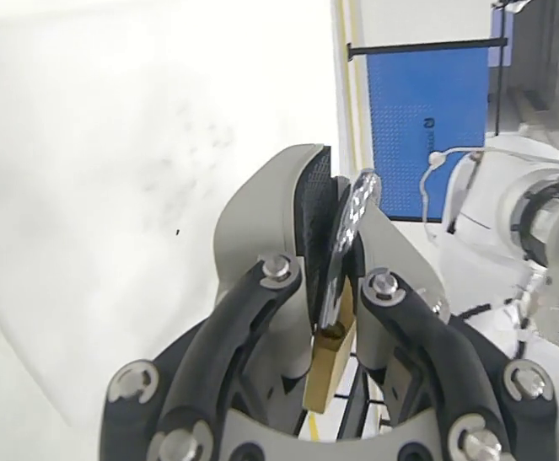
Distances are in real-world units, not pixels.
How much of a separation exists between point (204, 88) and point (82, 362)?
195mm

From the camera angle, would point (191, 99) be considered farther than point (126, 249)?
Yes

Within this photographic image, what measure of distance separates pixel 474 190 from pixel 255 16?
0.860 feet

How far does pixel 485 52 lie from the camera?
2678 mm

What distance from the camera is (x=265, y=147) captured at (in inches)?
16.20

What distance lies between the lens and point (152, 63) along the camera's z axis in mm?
253

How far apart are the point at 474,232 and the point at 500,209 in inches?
3.45

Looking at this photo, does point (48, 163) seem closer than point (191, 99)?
Yes

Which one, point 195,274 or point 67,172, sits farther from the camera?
point 195,274

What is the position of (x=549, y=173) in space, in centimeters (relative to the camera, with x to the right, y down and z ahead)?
(19.1, -3.9, 25.8)

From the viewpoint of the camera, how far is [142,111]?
25.1cm

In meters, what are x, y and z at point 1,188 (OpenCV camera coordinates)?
(-0.118, -0.018, 0.184)

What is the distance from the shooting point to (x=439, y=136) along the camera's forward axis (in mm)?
3199

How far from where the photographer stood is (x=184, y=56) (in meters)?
0.28

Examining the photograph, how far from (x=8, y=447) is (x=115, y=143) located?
0.15m

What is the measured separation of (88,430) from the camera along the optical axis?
0.829 feet

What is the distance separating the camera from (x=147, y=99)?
25.4cm

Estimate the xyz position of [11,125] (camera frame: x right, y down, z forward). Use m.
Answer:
(-0.115, -0.045, 0.183)

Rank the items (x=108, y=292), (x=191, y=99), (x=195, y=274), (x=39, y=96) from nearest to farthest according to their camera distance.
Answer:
(x=39, y=96) → (x=108, y=292) → (x=191, y=99) → (x=195, y=274)

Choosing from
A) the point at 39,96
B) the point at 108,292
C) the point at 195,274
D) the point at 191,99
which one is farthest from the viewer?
the point at 195,274

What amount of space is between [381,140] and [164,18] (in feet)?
11.25

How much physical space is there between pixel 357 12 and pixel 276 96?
118.71 inches

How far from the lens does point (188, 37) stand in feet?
0.92
